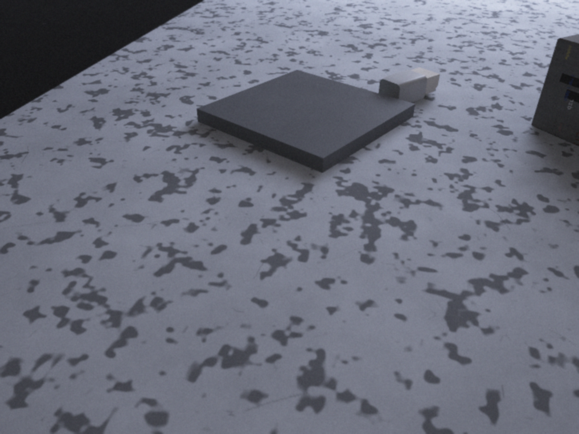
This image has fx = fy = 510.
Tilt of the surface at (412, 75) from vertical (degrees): 84°
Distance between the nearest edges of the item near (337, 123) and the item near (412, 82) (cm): 0.5 cm
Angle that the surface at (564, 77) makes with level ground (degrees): 90°
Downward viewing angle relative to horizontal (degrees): 35°
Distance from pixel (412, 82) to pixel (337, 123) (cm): 7.9 cm
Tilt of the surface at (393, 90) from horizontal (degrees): 90°
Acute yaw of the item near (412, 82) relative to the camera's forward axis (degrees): 51°
